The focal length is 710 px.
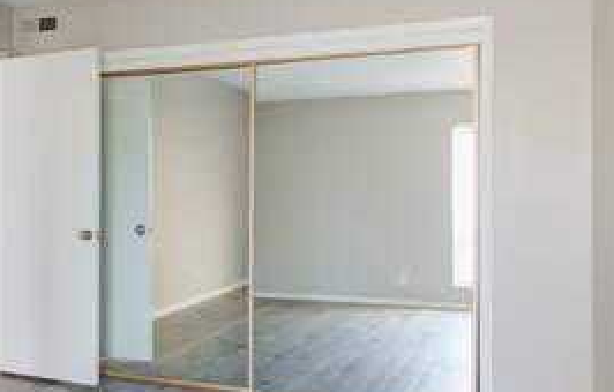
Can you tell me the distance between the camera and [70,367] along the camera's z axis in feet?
13.9

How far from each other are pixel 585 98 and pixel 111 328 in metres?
3.03

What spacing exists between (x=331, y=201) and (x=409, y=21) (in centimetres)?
141

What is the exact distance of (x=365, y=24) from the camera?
157 inches

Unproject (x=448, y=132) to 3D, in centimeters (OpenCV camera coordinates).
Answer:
(80, -37, 433)

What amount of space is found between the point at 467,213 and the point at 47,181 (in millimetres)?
2546

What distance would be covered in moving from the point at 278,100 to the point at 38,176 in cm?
160

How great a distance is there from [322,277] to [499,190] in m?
1.47

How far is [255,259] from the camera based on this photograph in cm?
432

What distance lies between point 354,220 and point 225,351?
1.22 m

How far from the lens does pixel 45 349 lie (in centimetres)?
429

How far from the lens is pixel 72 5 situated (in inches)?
177

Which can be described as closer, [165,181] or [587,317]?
[587,317]

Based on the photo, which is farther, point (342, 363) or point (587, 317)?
point (342, 363)

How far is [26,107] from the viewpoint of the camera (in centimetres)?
433

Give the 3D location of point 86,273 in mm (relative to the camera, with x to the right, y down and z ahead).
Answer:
(-1362, 475, 4195)

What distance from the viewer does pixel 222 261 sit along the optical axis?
4480mm

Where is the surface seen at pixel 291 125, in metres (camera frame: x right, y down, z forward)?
(-0.12, -0.46, 4.67)

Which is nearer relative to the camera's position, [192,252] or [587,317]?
[587,317]

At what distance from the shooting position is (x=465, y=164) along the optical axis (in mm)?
4313

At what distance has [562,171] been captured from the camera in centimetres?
370
